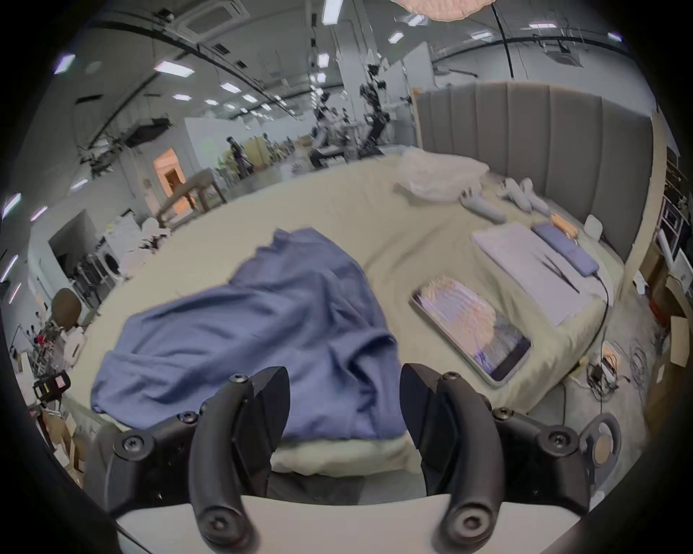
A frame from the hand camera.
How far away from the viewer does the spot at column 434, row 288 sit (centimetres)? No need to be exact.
about 26 centimetres

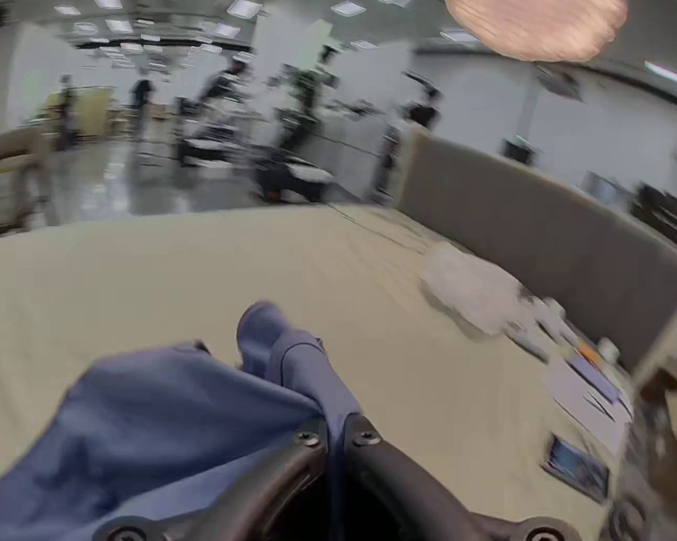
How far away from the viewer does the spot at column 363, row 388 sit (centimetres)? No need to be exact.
about 38 centimetres

